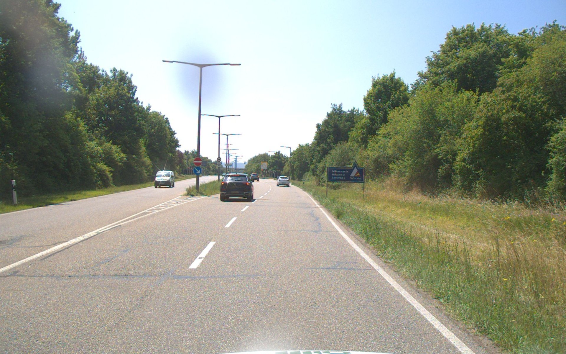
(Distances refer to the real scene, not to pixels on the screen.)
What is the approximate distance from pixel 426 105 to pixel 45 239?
28.3 m

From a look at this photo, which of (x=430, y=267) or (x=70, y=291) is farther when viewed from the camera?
(x=430, y=267)

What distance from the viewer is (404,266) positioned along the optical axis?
799 cm

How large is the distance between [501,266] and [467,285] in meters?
1.49

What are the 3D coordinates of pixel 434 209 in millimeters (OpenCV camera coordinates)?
(6284, 1432, 20445)

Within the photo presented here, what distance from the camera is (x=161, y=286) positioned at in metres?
6.46

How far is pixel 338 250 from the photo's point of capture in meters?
9.78

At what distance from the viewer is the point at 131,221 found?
49.9 feet

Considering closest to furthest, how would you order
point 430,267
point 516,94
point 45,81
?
point 430,267, point 516,94, point 45,81

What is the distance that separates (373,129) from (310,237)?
42044 millimetres

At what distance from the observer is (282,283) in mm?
6713

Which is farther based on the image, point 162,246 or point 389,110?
point 389,110

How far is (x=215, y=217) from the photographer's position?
16567 mm

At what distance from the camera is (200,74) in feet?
111

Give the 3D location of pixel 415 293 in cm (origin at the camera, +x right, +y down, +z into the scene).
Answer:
(172, 153, 641)

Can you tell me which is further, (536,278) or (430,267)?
(430,267)

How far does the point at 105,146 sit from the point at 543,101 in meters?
44.4

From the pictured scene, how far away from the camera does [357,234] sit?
12642 millimetres

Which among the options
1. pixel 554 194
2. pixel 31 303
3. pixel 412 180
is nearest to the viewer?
pixel 31 303

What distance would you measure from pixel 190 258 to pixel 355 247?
11.9ft

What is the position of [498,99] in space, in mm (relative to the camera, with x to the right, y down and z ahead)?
(11173, -3789, 25281)

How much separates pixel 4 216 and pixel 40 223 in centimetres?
342

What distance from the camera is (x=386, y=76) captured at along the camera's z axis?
174 feet
